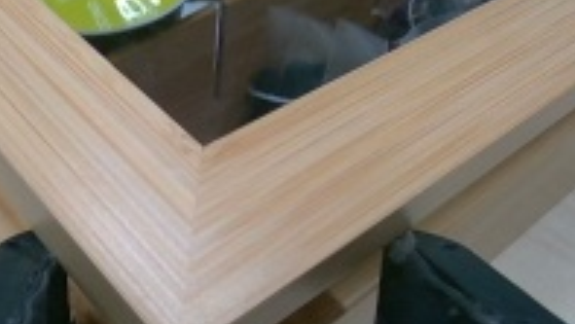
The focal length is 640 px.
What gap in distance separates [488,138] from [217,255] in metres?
0.04

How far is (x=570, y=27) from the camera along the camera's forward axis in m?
0.12

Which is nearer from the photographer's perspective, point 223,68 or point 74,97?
point 74,97

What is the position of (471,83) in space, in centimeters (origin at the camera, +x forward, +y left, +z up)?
(10.5, -2.7, 1.2)

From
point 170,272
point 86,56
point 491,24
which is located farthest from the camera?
point 491,24

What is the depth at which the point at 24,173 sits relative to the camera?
0.08 meters

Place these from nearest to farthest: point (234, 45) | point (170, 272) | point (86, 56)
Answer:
point (170, 272)
point (86, 56)
point (234, 45)

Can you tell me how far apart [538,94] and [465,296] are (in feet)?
0.13

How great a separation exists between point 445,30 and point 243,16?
0.229ft

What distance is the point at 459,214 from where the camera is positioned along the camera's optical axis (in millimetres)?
124

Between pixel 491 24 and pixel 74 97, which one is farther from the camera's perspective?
pixel 491 24

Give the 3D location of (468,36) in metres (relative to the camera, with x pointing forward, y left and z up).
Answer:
(0.116, -0.029, 0.021)

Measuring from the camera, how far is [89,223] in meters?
0.08

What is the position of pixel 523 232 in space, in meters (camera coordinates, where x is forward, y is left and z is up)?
(0.223, -0.076, -0.024)

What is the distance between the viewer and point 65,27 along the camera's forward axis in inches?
3.89

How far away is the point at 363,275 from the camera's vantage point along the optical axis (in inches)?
3.91

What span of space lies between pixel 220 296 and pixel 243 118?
0.426 feet

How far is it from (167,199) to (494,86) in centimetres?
5.5

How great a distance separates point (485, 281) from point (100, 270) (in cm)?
4.8

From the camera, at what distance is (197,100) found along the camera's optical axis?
0.18m

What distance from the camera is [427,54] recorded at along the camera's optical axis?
109mm

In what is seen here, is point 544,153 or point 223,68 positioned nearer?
point 544,153

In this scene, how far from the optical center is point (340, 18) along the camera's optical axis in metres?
0.21
